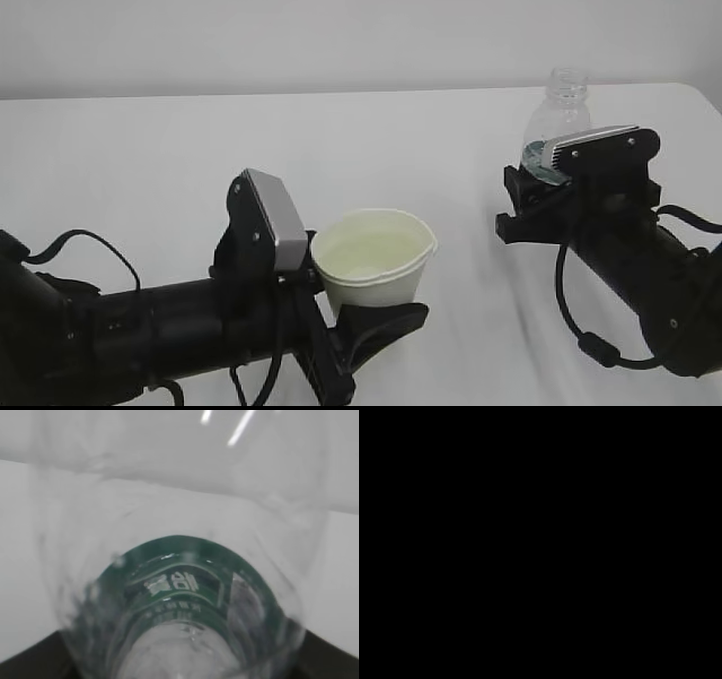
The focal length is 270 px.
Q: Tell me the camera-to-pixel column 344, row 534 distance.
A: 33.0 cm
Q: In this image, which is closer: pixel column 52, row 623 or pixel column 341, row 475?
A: pixel column 52, row 623
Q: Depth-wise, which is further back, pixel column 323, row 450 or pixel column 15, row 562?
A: pixel column 323, row 450
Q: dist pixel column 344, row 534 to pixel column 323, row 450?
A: 11.3 cm
